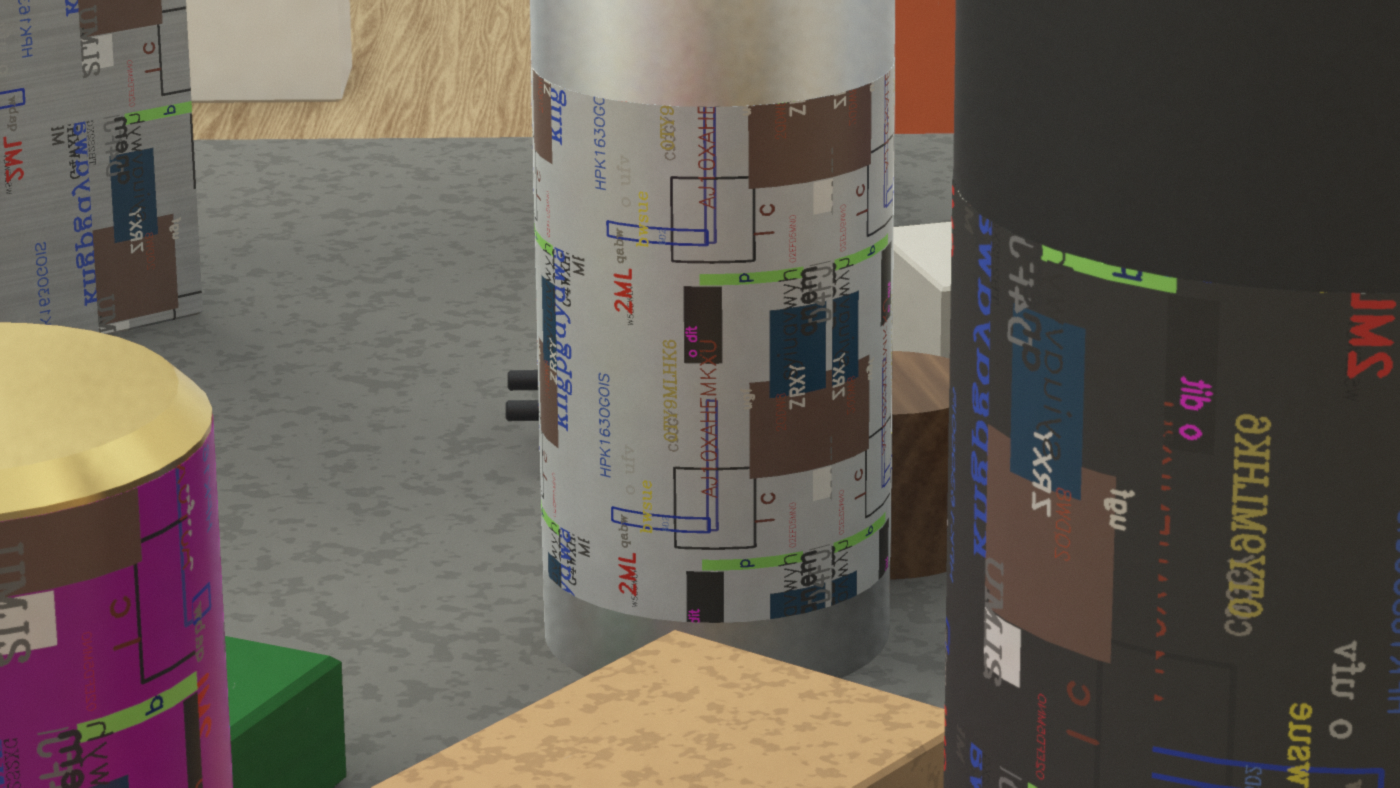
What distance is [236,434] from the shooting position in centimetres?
82.9

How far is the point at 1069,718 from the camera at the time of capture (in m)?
0.45

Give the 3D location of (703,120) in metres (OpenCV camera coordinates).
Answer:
(0.001, -0.047, 0.660)

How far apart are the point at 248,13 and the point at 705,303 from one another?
11.227ft

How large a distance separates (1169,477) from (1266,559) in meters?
0.01

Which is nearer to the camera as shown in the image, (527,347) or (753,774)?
(753,774)

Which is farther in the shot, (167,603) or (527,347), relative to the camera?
(527,347)

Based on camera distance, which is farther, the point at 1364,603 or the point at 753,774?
the point at 753,774

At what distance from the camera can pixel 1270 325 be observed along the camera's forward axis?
42.0 centimetres

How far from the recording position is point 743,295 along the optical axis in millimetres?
671

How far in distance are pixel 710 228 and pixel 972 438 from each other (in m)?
0.22

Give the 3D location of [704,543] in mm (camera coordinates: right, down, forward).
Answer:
(1, 26, 686)

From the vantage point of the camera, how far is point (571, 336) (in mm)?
686

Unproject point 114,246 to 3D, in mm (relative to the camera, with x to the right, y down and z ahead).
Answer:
(-134, -34, 886)

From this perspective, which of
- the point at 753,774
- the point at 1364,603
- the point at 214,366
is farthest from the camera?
the point at 214,366

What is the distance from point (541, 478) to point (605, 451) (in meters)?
0.03

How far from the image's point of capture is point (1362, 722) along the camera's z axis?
43.3 cm

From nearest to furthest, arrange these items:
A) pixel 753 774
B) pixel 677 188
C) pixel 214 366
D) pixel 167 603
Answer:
1. pixel 167 603
2. pixel 753 774
3. pixel 677 188
4. pixel 214 366

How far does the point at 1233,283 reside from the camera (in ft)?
1.38

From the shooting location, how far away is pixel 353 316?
0.90 meters

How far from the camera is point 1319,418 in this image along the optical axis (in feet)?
1.38

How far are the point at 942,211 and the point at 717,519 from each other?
1.009ft

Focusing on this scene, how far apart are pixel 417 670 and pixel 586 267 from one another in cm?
8.5
